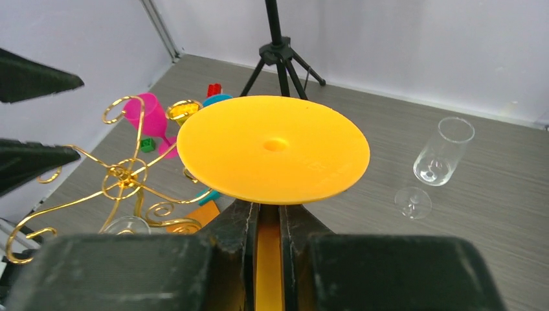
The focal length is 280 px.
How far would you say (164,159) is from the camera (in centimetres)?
75.7

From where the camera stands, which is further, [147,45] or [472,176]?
[147,45]

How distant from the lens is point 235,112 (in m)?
0.128

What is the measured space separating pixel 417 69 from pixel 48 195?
3.398ft

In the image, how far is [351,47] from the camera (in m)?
0.725

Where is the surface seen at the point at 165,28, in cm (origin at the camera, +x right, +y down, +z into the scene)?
(-38.9, -45.1, 97.7)

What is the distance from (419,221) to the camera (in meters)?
0.565

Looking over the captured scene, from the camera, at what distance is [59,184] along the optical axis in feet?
2.540

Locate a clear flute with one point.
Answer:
(443, 152)

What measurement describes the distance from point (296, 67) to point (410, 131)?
386 mm

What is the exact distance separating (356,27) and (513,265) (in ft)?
1.922

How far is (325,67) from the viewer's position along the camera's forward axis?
0.811 m

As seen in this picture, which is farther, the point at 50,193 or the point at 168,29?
the point at 168,29

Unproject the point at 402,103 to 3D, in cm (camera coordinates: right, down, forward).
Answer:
(33.6, -14.0, 74.2)

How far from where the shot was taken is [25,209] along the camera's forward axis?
761mm

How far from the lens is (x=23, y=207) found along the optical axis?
756 mm

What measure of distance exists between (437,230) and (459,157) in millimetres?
204

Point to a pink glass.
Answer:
(152,113)

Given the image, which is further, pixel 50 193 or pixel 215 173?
pixel 50 193
